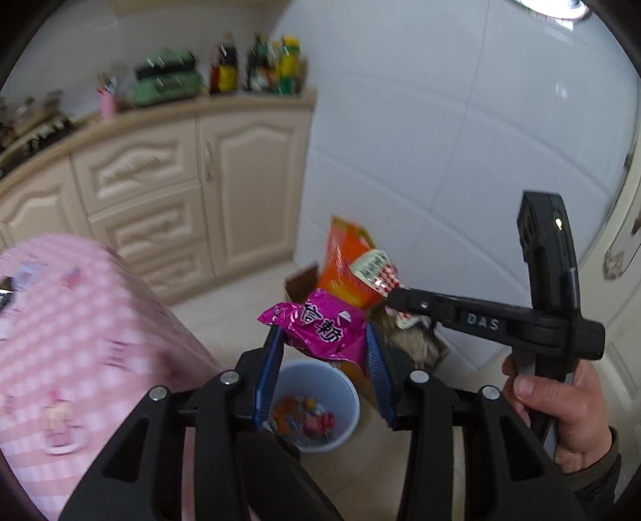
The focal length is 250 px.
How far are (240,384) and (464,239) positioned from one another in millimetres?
604

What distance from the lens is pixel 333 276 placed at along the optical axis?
831 millimetres

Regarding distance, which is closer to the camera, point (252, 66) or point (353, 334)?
point (353, 334)

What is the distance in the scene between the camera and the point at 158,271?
77.4 cm

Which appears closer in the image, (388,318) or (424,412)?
(424,412)

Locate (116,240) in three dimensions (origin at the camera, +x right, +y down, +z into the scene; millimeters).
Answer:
(-667, -91, 589)

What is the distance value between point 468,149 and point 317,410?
832 millimetres

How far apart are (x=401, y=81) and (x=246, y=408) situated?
0.71 meters

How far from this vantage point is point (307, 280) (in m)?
0.99

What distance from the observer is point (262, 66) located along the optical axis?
0.66 metres

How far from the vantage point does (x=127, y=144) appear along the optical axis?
17.82 inches

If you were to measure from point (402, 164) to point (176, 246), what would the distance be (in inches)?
30.85

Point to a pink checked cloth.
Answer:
(80, 333)

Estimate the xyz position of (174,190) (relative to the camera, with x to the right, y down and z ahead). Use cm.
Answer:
(-46.6, -24.4, 64.7)

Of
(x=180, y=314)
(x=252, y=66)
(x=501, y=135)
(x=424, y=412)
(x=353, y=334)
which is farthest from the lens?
(x=180, y=314)

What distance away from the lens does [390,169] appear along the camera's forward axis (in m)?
0.63

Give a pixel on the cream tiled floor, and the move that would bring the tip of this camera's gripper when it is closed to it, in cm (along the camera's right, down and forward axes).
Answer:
(224, 317), offset (-40.9, 16.9, 83.2)

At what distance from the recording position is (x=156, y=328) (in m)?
0.16

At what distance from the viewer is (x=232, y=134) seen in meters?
0.66
